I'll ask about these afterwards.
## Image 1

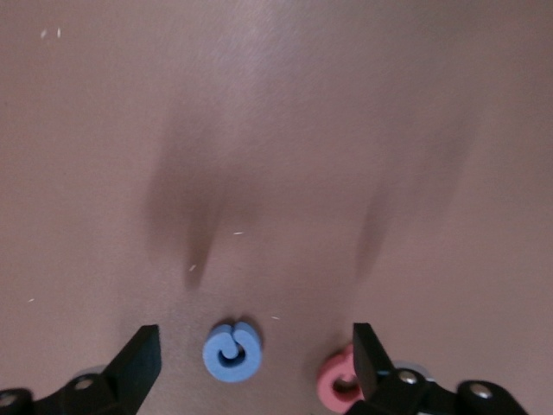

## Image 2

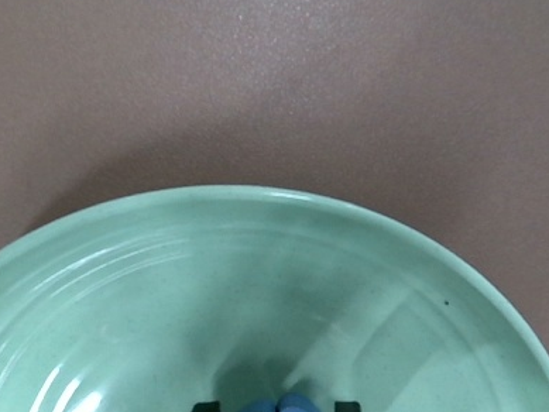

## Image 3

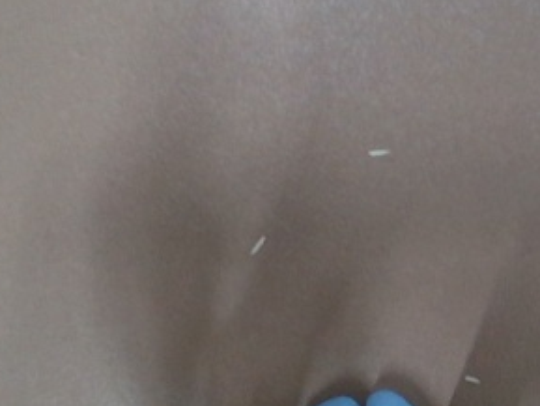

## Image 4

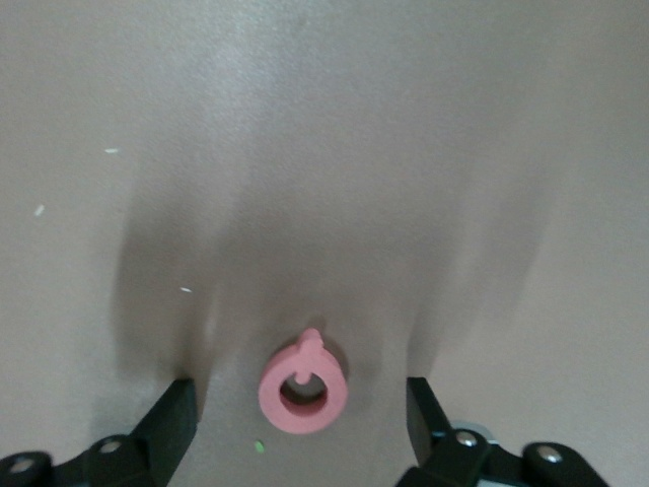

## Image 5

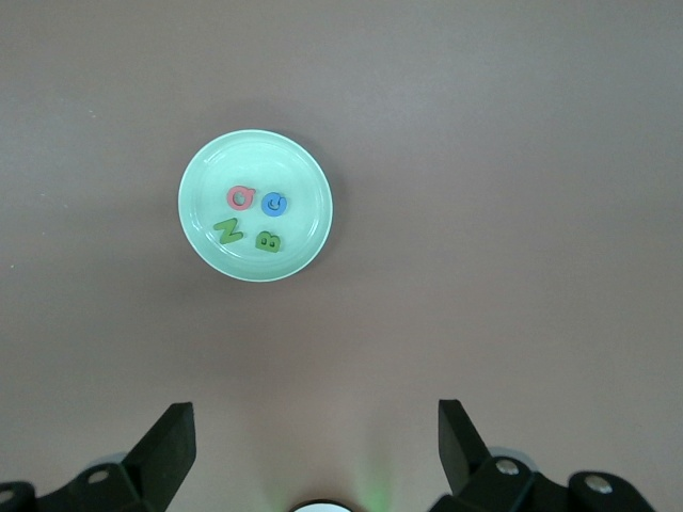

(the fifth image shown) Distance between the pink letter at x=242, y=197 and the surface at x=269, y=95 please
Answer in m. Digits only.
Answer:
0.135
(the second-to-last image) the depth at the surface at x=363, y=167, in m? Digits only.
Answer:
0.141
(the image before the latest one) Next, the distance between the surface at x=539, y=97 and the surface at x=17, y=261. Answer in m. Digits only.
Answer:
0.194
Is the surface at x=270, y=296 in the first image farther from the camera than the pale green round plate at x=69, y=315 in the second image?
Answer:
Yes.
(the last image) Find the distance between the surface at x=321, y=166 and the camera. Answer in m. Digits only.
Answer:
0.545
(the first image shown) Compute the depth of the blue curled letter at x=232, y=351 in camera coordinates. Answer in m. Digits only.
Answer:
0.179
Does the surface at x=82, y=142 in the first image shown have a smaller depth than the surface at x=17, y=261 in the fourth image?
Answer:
No.
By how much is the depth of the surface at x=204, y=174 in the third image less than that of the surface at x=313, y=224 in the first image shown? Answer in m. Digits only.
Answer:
0.027
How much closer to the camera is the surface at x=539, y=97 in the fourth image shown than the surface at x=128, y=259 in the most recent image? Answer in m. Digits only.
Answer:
0.429
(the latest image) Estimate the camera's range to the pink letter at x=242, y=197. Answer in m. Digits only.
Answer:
0.550
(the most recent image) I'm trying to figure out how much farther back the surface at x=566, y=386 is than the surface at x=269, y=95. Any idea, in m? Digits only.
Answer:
0.128
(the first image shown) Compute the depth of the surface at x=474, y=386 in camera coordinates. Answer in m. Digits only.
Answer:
0.097
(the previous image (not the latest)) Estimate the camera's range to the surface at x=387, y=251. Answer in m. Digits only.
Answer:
0.148
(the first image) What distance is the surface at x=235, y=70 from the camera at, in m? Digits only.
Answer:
0.163
